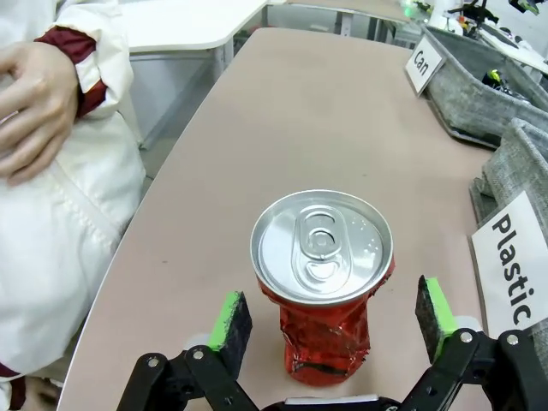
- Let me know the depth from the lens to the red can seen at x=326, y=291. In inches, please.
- 3.8 inches
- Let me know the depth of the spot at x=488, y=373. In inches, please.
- 3.2 inches
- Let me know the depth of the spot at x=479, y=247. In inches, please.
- 9.4 inches
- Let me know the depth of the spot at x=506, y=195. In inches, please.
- 8.8 inches
